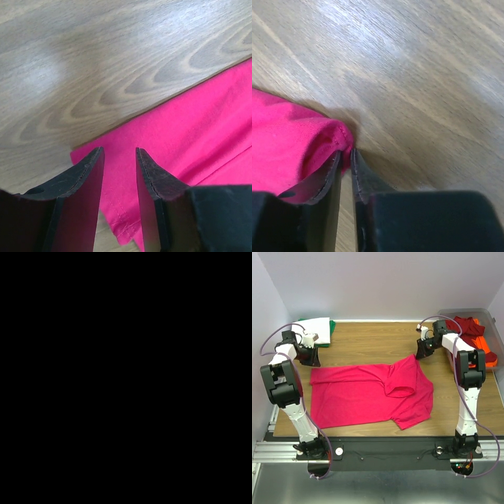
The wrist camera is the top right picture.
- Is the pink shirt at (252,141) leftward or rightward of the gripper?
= left
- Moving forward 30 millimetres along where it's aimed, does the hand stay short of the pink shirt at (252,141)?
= no
